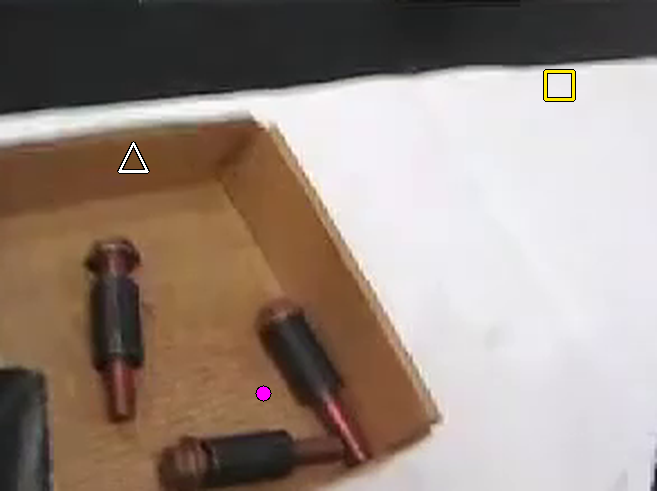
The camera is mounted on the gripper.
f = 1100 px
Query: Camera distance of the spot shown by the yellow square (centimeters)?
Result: 65.7 centimeters
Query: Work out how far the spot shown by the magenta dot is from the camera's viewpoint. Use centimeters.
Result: 43.6 centimeters
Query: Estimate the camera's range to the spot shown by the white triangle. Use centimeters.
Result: 43.9 centimeters
